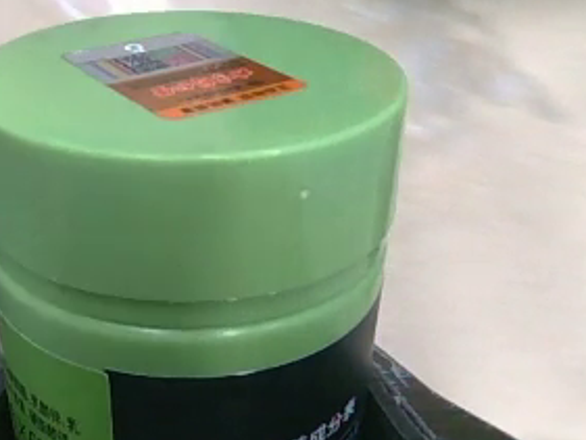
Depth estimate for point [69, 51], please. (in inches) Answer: It's roughly 3.8in from the lens.
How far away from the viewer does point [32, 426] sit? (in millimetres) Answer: That's 96mm.
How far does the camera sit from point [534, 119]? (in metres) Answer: 0.401m from the camera.
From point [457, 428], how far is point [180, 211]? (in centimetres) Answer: Around 4.7cm.
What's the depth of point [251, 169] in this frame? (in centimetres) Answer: Somewhere near 7.3cm.
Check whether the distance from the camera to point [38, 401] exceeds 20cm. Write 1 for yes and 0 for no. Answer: 0
